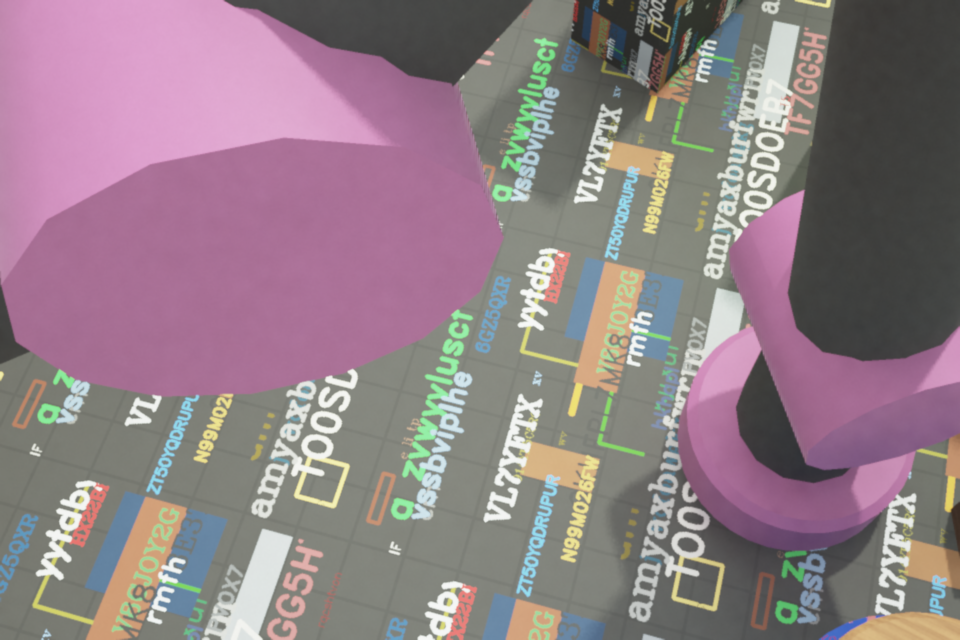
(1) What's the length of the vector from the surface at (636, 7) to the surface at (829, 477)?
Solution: ~24.1 centimeters
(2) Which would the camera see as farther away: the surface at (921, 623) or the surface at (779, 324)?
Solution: the surface at (779, 324)
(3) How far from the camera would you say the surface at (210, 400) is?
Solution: ~52.7 centimeters
